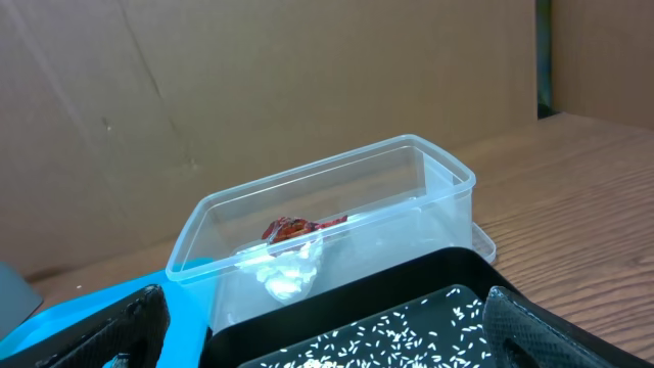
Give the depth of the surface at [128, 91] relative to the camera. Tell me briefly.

53.6 cm or so.

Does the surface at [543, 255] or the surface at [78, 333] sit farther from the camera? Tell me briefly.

The farther one is the surface at [543, 255].

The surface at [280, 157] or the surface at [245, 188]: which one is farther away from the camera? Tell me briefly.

The surface at [280, 157] is further away.

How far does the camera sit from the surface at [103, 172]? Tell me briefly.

Depth: 57.5 cm.

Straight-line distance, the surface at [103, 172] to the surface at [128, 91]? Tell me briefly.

Around 15.1 cm.

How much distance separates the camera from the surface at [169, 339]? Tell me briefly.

Roughly 38.2 cm from the viewpoint.

